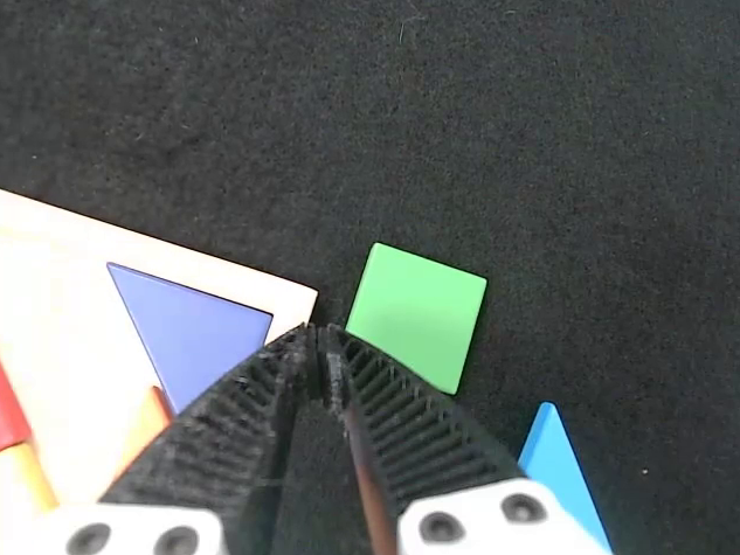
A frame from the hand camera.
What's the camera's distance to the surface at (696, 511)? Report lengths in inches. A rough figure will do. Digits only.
6
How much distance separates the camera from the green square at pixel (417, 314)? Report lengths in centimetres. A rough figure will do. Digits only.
15
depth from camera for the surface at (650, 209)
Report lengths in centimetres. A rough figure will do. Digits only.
18
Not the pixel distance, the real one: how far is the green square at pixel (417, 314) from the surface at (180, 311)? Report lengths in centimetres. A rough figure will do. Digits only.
7
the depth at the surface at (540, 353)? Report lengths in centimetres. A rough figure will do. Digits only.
17
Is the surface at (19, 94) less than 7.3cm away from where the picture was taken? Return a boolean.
False
